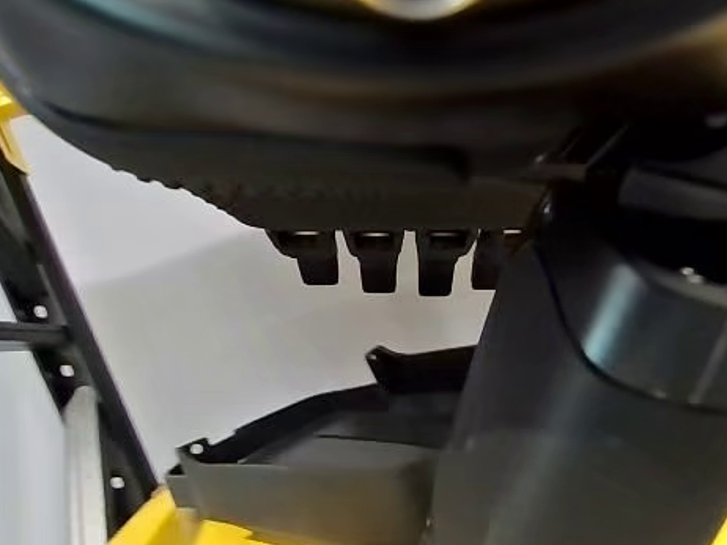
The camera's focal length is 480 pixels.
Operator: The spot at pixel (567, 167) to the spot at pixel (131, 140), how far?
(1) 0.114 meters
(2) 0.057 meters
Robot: (2) 0.057 meters
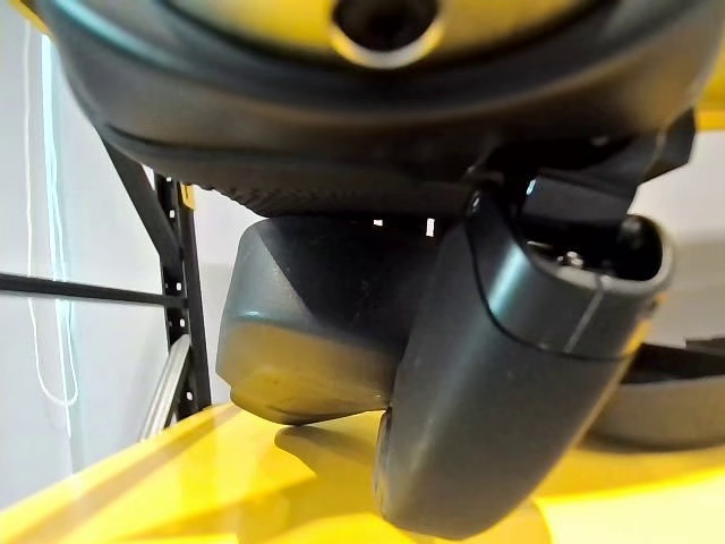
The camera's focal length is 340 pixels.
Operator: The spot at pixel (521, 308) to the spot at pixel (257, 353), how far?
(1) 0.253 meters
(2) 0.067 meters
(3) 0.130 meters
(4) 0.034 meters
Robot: (2) 0.067 meters
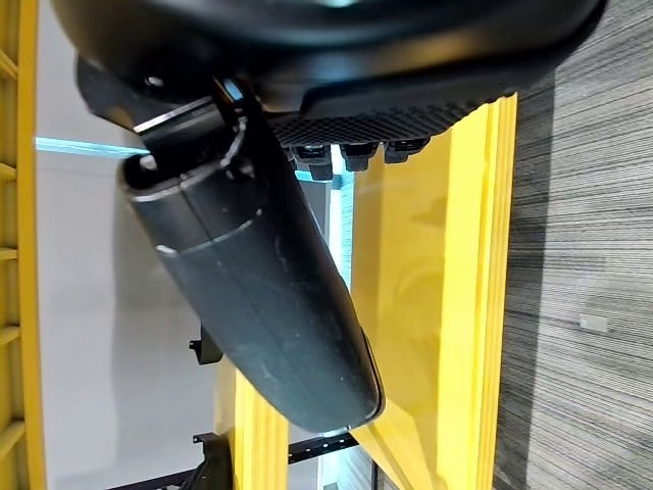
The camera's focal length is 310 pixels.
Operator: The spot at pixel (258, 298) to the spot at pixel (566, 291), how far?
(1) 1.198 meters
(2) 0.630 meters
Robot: (2) 0.630 meters
